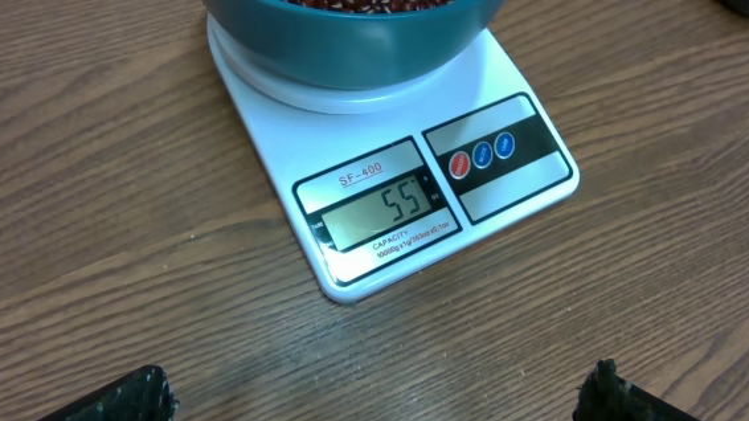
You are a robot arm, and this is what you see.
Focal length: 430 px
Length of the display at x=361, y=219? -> 5.0cm
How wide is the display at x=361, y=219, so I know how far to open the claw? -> 2.0cm
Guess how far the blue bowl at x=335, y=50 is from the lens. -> 16.2cm
